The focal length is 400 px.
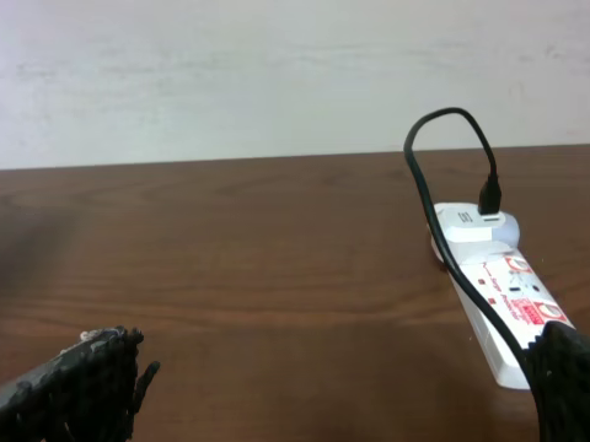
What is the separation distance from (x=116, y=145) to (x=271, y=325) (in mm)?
443

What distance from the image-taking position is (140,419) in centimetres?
27.0

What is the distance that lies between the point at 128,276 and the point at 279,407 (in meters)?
0.216

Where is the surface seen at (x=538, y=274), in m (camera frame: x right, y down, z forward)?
(0.224, 0.049, 0.348)

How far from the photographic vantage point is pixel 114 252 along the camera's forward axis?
1.449 feet

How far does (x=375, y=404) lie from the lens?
0.849ft

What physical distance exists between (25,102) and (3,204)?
0.155 meters

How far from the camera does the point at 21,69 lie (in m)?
0.579

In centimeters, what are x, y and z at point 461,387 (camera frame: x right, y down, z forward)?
(11.3, 11.3, 26.1)

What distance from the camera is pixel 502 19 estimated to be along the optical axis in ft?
1.621

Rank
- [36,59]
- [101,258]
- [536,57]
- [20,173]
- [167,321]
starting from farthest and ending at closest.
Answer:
[20,173]
[36,59]
[536,57]
[101,258]
[167,321]

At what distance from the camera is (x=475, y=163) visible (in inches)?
21.42

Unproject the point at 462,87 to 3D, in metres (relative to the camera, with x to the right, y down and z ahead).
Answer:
(0.238, -0.189, 0.544)

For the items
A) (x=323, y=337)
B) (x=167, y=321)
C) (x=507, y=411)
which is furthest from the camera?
(x=167, y=321)

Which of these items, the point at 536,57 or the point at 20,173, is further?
the point at 20,173

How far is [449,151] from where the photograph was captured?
588 mm

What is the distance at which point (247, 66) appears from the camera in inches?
21.84

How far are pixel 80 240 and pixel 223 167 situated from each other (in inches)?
8.64

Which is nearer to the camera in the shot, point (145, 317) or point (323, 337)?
point (323, 337)

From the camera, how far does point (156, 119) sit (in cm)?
60.5

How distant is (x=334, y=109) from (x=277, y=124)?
88 mm

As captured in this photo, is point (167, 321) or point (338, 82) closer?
point (167, 321)

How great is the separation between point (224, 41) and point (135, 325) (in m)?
0.385
